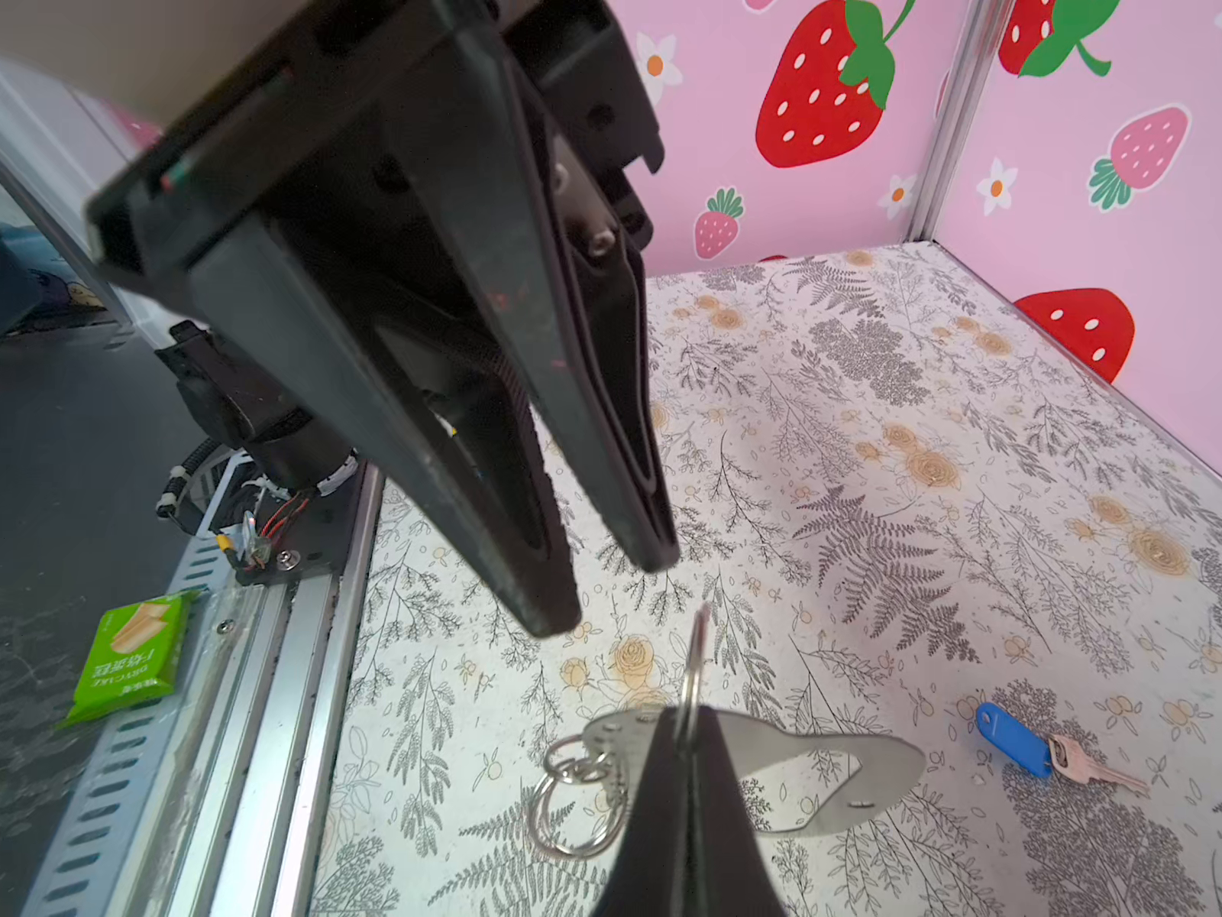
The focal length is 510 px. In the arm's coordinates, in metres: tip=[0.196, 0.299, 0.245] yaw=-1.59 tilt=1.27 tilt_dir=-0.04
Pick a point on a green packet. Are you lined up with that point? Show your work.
Green packet: at (129, 673)
Going straight down, the gripper lands at: (664, 910)
Error right in the picture ≈ -0.331 m
Error up in the picture ≈ 0.107 m
Picture right, in the arm's axes = (cos(yaw), sin(yaw)) = (cos(-1.59), sin(-1.59)) = (-0.019, -1.000)
Picture up, in the arm's axes = (-sin(yaw), cos(yaw)) = (1.000, -0.019)
Move = error right · picture right + error up · picture up = -0.331 · (-0.019, -1.000) + 0.107 · (1.000, -0.019) = (0.113, 0.329) m
Goal = tip + move = (0.196, 0.299) + (0.113, 0.329) = (0.309, 0.628) m
Length of the move = √(0.113² + 0.329²) = 0.348 m
Lined up (within 0.02 m)? 0.348 ≥ 0.02, so no
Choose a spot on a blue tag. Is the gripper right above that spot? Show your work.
Blue tag: at (1000, 727)
Going straight down, the gripper lands at: (664, 910)
Error right in the picture ≈ 0.200 m
Error up in the picture ≈ 0.075 m
Picture right, in the arm's axes = (cos(yaw), sin(yaw)) = (cos(-1.59), sin(-1.59)) = (-0.019, -1.000)
Picture up, in the arm's axes = (-sin(yaw), cos(yaw)) = (1.000, -0.019)
Move = error right · picture right + error up · picture up = 0.200 · (-0.019, -1.000) + 0.075 · (1.000, -0.019) = (0.071, -0.201) m
Goal = tip + move = (0.196, 0.299) + (0.071, -0.201) = (0.267, 0.098) m
Length of the move = √(0.071² + (-0.201)²) = 0.213 m
Lined up (within 0.02 m)? 0.213 ≥ 0.02, so no
